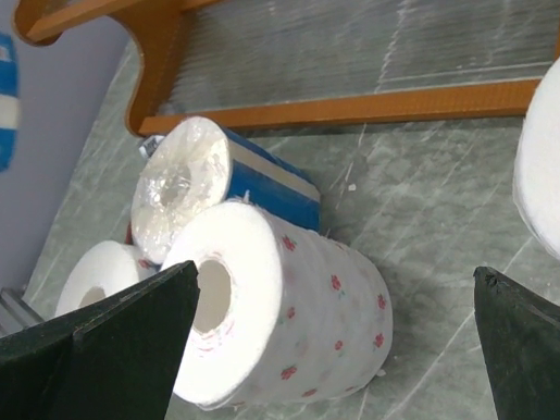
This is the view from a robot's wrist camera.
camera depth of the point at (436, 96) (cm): 32
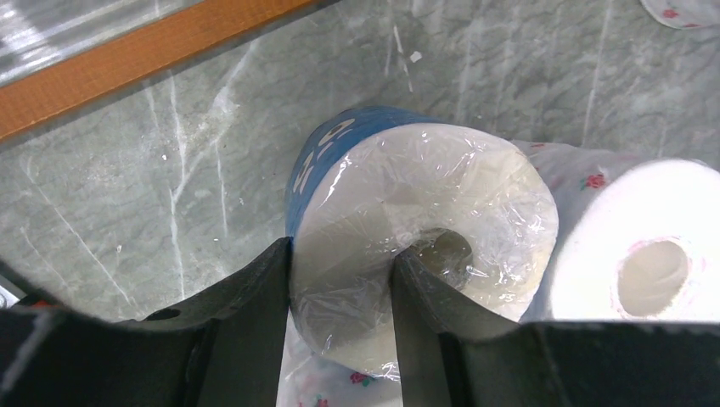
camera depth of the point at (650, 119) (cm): 28
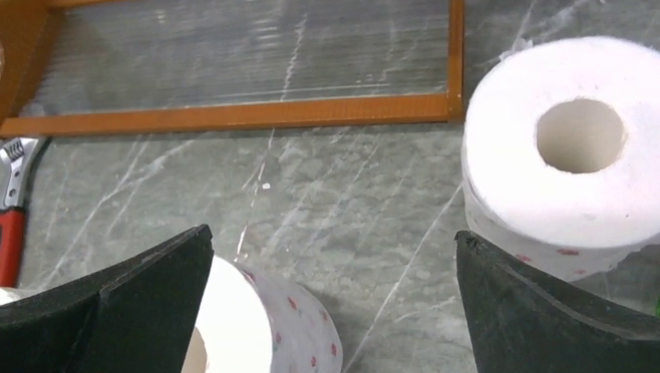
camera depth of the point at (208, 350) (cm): 22
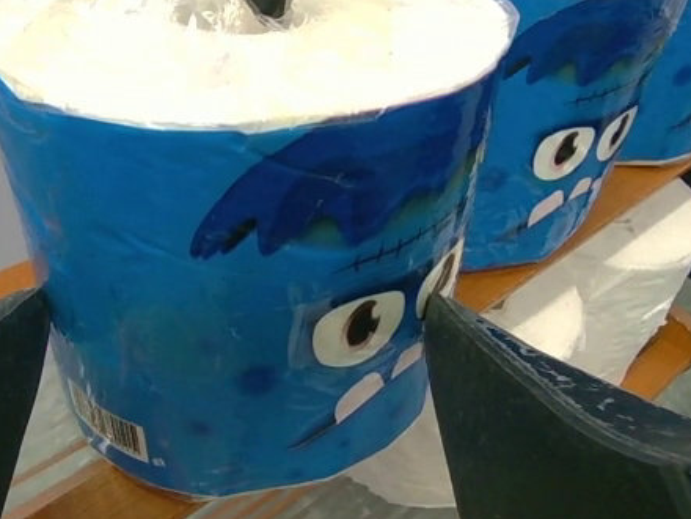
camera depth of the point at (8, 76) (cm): 10
